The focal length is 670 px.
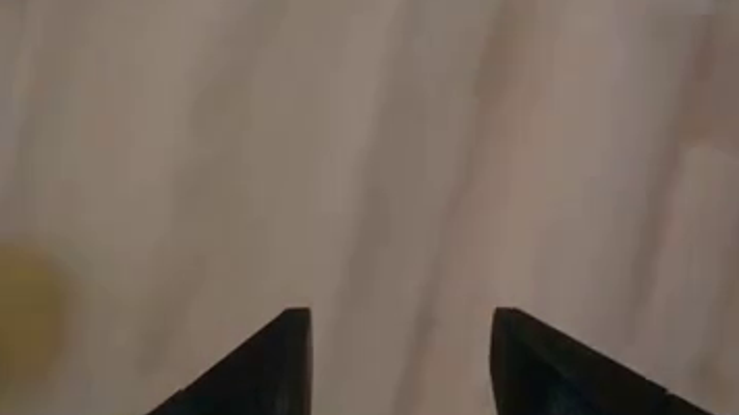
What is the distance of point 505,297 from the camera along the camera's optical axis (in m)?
0.412

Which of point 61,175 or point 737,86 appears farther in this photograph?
point 737,86

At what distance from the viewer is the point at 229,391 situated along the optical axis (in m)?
0.074

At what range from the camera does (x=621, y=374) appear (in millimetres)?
82

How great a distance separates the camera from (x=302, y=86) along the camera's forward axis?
376mm

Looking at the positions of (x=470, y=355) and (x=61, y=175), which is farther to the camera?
(x=470, y=355)

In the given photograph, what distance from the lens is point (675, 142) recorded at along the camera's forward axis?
0.424m

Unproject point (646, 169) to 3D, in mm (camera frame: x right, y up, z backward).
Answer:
(172, 24, -422)

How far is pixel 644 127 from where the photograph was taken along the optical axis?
0.422 m

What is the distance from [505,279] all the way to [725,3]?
0.729 ft

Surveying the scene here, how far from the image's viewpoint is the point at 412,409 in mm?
406

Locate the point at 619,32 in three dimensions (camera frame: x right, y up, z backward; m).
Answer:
(0.154, 0.108, -0.420)

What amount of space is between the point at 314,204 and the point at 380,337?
0.301 ft

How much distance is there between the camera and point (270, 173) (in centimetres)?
37.9

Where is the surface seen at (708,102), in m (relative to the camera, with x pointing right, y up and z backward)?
(0.212, 0.065, -0.427)

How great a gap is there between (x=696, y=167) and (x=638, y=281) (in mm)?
81

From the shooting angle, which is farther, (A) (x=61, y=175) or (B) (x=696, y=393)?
(B) (x=696, y=393)

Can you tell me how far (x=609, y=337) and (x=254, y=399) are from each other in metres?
0.388

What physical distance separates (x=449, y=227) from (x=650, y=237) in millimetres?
128

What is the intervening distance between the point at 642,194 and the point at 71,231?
0.341m

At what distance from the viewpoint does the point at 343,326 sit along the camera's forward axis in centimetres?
40.1
